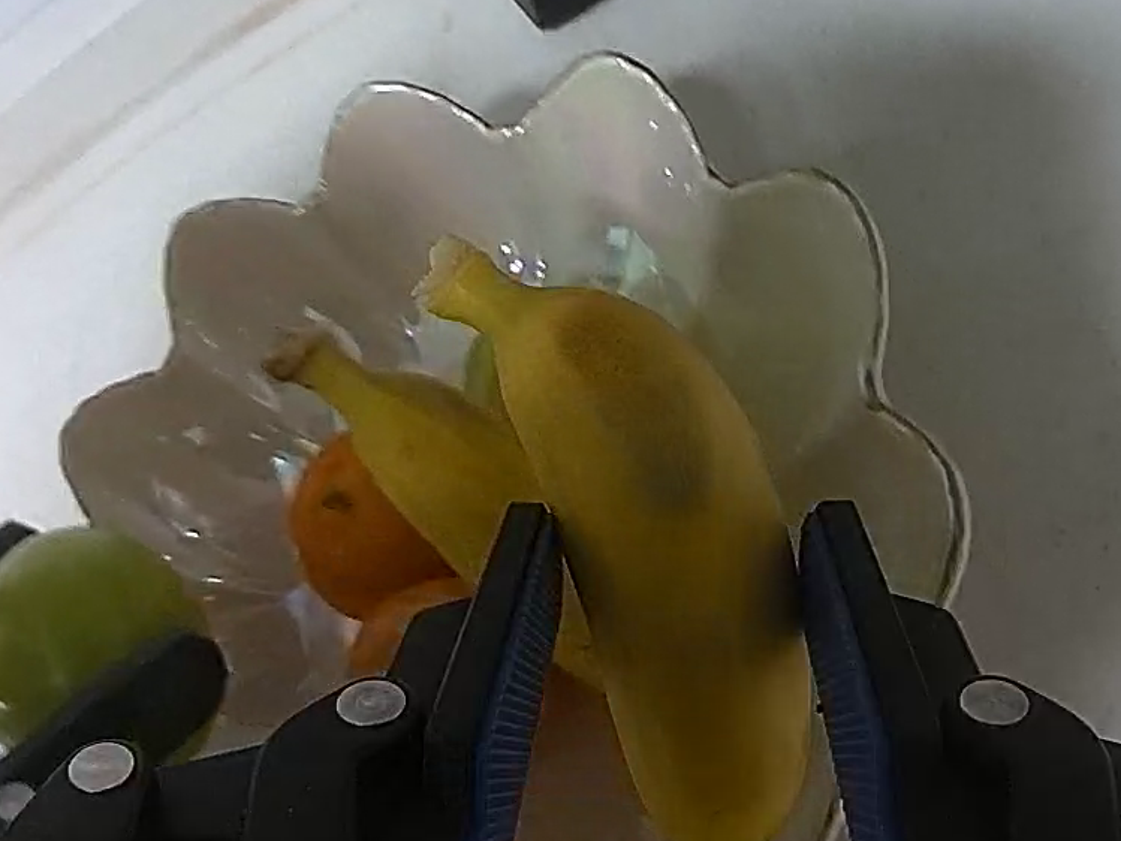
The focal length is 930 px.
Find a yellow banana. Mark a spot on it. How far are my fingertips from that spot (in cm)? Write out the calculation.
Where the fingertips would meet: at (686, 538), depth: about 12.9 cm
Yellow banana: at (644, 455), depth: about 11.2 cm
Forward = object depth - fingertip depth = 11.2 - 12.9 = -1.7 cm
Right of the fingertips: about -0.5 cm
Down from the fingertips: about -1.5 cm
Straight-line distance = sqrt(forward^2 + right^2 + down^2) = sqrt((-1.7)^2 + (-0.5)^2 + (-1.5)^2) = 2.3 cm
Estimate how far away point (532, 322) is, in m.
0.126
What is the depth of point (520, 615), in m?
0.093
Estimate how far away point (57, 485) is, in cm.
26.4
